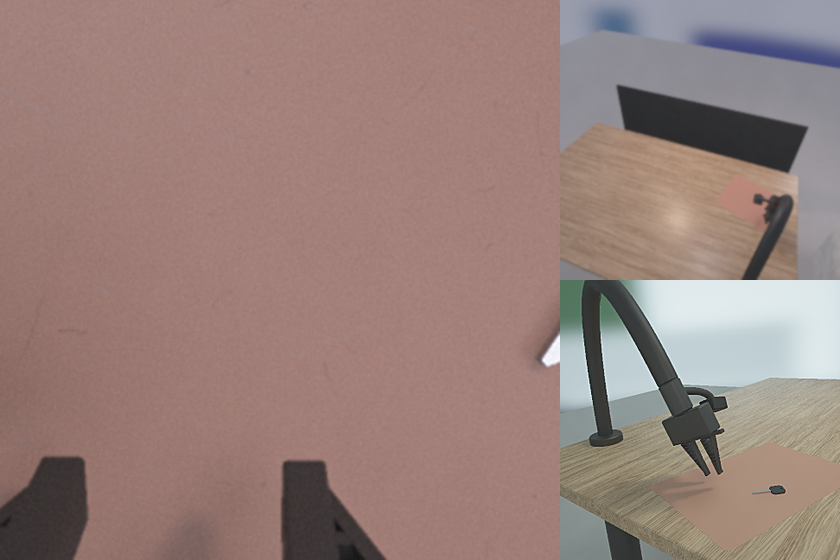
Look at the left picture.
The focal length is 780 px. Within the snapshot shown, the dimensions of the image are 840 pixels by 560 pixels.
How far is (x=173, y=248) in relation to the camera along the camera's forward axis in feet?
0.402

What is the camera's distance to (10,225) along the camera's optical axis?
113mm

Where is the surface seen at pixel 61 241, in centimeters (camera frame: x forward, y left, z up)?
(11.6, 3.3, 0.6)

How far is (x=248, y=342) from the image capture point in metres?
0.129

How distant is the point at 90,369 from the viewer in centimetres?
12.0

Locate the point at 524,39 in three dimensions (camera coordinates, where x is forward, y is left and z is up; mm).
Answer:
(141, -44, 43)

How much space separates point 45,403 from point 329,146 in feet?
0.201

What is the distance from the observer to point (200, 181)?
0.403ft

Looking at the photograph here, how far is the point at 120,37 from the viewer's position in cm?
11.5

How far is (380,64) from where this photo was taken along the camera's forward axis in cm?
13.1

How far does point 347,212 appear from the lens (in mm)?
133

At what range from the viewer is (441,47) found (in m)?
0.135

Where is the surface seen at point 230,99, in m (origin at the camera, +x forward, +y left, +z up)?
(0.123, 0.008, 0.028)
